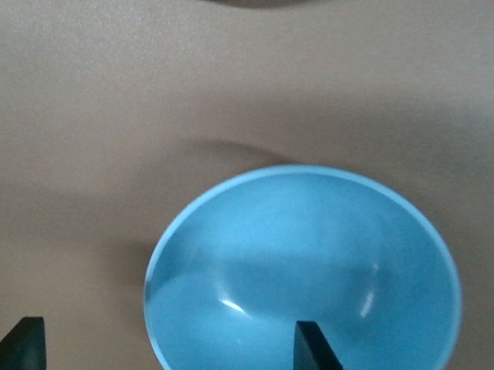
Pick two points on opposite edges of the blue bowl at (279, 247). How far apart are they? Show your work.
Physical size: about 13.9 cm
Edges: (148, 332), (450, 258)
Size in the image = sqrt((450 - 148)^2 + (332 - 258)^2) = 311 px
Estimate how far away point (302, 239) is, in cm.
22.5
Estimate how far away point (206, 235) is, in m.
0.23
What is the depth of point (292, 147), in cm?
22.1
